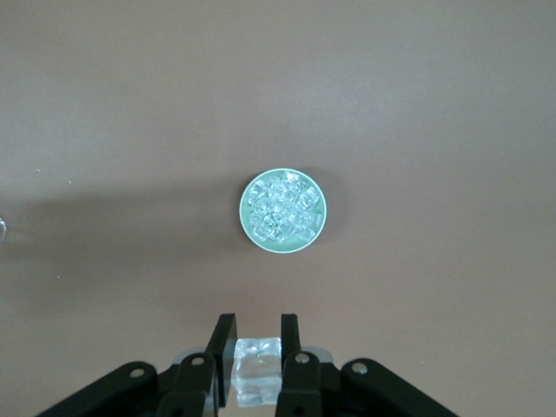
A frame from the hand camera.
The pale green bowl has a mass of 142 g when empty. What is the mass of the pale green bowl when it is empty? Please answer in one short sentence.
The empty pale green bowl has a mass of 142 g.
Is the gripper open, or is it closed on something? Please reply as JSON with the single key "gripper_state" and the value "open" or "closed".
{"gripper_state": "closed"}
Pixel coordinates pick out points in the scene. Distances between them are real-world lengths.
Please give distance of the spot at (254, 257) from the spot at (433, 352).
37.9 centimeters
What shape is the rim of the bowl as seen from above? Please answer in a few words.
Round, like a circle.
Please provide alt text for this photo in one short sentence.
A black gripper holds a clear block near a pale green bowl of clear pieces on a plain surface.
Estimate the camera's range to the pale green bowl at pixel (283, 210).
53.6 centimeters
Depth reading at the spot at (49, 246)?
59.8 centimeters
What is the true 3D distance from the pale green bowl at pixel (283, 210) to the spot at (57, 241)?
41.1 centimeters
